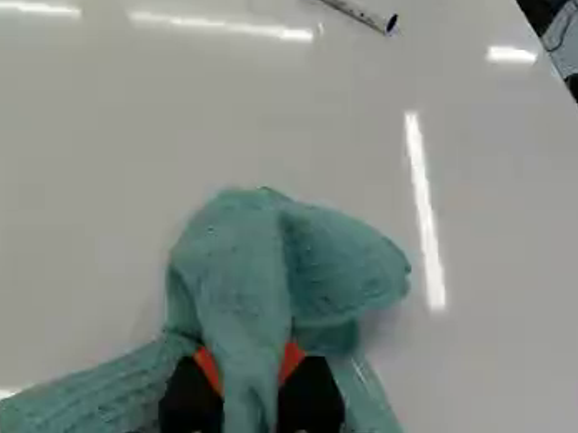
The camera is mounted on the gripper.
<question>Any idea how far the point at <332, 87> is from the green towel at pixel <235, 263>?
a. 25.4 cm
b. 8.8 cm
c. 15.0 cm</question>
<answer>a.</answer>
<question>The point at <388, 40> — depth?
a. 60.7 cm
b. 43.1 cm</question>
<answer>b.</answer>
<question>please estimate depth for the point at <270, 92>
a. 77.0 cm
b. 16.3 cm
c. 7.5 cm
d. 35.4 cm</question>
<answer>d.</answer>
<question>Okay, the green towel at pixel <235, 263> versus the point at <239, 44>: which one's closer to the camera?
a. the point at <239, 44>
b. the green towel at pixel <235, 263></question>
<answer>b.</answer>
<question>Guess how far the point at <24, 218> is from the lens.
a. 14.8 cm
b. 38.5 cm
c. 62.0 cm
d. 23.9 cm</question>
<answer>d.</answer>
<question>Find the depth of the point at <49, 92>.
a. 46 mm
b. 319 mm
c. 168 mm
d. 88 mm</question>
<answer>b.</answer>
